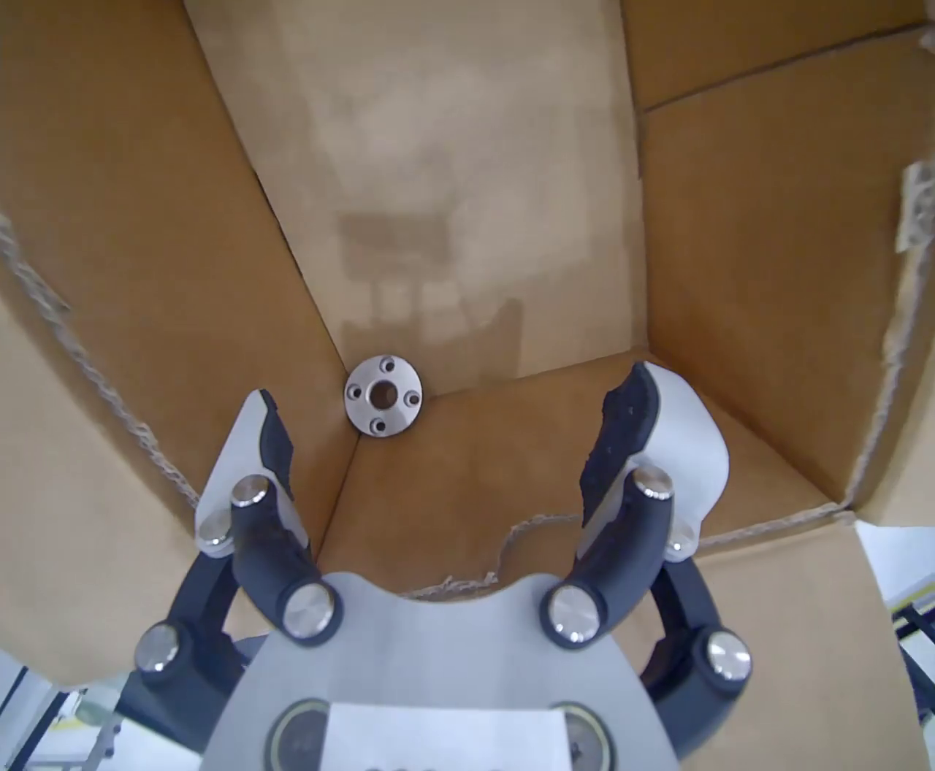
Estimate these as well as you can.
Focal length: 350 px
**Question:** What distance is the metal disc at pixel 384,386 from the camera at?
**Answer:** 250 mm

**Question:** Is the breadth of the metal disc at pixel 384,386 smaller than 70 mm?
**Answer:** yes

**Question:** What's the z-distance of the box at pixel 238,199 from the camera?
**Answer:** 178 mm

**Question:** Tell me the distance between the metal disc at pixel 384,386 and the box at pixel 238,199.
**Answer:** 138 mm

